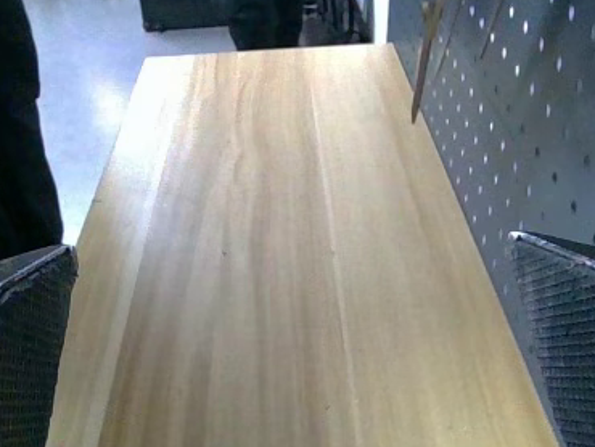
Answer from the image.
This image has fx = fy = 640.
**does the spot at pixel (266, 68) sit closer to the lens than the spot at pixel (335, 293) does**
Nope.

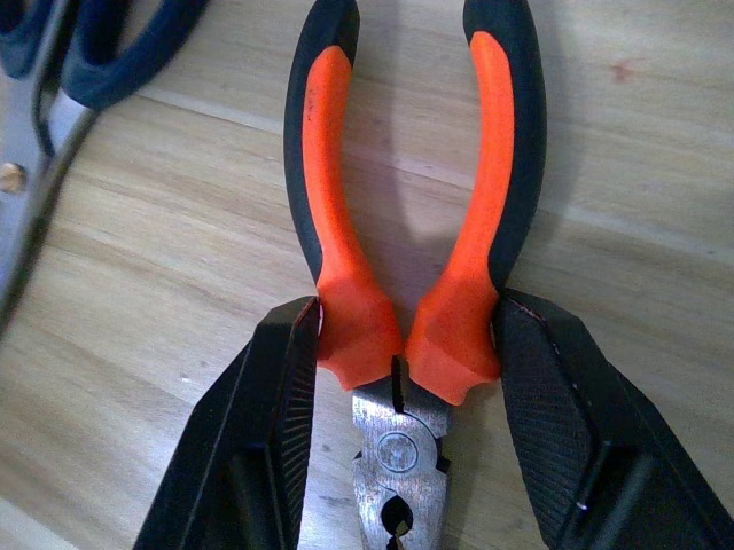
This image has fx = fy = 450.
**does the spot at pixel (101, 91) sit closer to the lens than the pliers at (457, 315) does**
Nope.

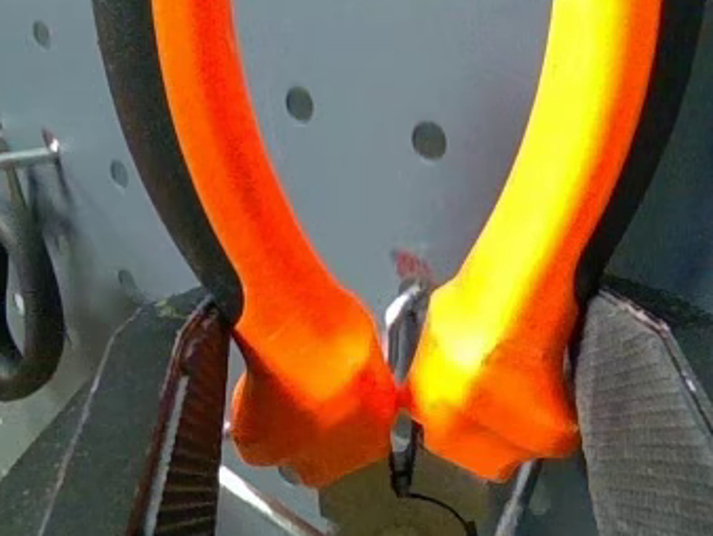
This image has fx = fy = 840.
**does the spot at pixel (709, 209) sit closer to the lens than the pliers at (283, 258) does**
Nope.

